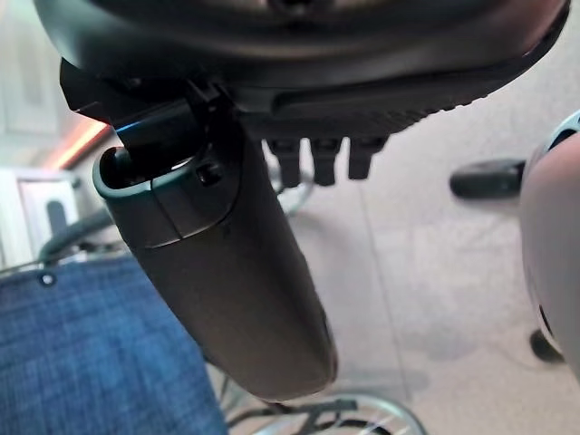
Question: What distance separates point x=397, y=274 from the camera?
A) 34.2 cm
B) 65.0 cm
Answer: B

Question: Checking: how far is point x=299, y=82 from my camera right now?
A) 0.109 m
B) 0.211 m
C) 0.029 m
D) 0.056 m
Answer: D

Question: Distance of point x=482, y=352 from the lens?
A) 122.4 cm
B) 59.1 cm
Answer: B

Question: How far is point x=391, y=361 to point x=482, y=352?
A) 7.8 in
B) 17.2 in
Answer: A

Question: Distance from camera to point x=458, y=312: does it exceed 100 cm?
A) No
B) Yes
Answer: A

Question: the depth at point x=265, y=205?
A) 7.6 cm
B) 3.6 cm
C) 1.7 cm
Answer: A

